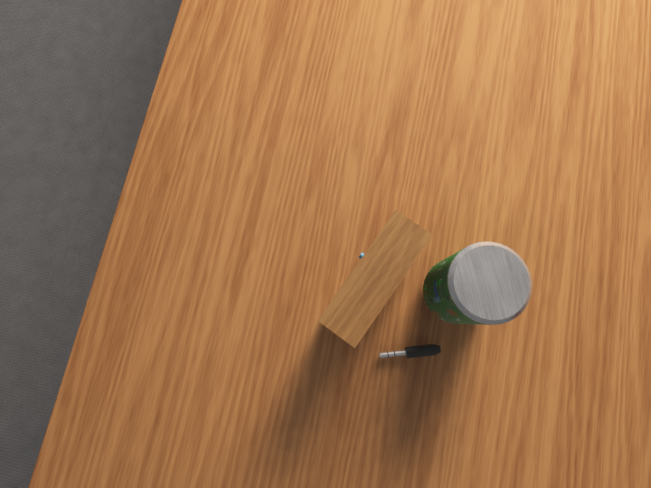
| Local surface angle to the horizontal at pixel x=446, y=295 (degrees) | 89 degrees |
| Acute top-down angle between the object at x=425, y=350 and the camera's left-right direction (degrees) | 6 degrees |
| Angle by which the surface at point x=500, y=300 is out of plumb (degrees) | 90 degrees |
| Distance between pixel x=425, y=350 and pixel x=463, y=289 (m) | 0.115m |
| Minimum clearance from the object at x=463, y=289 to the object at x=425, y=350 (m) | 0.028m |
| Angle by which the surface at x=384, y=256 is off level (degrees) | 0 degrees |
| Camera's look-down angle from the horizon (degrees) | 79 degrees |
